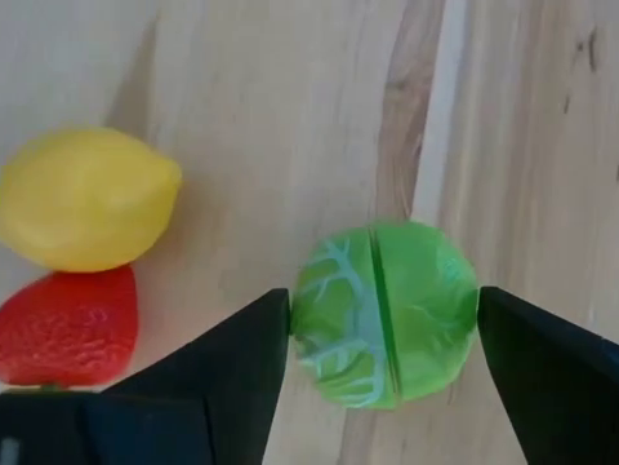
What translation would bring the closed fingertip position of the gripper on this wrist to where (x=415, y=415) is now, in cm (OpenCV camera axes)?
(1.3, 3.9, 2.2)

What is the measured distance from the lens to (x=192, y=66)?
15.6 cm

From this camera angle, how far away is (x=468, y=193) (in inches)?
5.23

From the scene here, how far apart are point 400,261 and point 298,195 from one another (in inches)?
2.04

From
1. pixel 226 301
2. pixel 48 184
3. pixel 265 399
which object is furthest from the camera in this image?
pixel 226 301

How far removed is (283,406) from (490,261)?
82 mm

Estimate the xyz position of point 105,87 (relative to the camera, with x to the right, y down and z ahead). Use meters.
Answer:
(-0.075, -0.053, 0.161)

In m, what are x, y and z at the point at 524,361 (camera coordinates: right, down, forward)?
(0.043, 0.026, 0.079)

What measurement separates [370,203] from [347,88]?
0.041m

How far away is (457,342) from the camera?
0.101 meters

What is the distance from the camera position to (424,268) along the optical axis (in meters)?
0.103

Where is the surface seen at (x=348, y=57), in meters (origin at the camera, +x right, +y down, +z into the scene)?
(0.014, -0.061, 0.145)

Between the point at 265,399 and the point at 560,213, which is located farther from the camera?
the point at 560,213

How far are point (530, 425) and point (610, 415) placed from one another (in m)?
0.024

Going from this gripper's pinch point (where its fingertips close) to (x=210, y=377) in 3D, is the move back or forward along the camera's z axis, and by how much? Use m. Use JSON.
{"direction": "back", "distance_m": 0.044}

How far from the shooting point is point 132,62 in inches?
6.31

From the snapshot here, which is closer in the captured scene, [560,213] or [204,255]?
[560,213]

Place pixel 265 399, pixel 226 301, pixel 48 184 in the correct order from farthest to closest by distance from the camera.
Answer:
pixel 226 301 → pixel 48 184 → pixel 265 399

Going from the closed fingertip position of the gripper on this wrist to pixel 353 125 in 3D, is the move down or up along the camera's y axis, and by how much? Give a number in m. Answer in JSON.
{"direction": "up", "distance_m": 0.055}

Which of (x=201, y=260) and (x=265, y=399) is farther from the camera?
(x=201, y=260)

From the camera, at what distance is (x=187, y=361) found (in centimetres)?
6.9

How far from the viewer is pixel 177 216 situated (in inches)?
5.94

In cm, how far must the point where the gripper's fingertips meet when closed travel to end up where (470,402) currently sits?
4.9

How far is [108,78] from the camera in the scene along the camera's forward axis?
0.161 m

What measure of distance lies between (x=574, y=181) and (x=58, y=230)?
0.154 m

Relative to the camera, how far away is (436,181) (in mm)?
135
